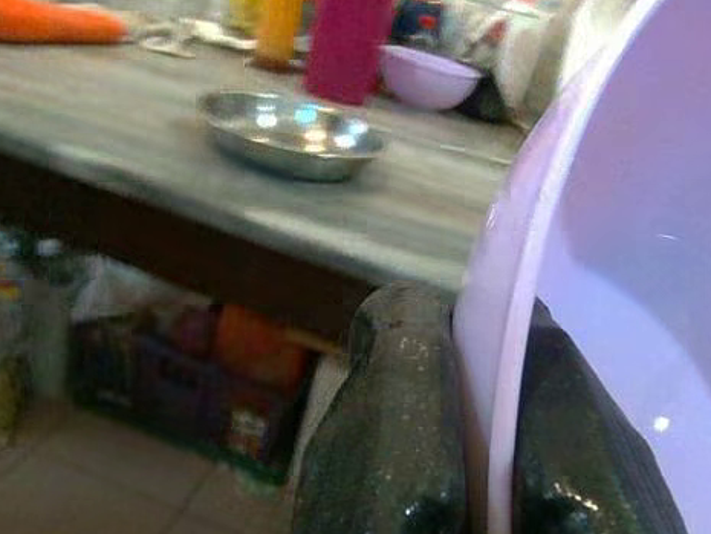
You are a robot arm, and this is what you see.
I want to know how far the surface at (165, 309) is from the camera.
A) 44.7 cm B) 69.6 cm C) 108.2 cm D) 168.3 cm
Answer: C
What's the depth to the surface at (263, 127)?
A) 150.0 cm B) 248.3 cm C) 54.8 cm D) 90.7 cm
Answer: C
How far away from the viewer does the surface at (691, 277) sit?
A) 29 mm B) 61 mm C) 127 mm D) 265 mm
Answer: C
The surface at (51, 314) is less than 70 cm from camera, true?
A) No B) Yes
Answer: A
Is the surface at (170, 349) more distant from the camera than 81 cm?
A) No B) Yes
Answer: B
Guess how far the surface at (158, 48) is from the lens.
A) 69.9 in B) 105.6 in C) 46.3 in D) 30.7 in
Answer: D
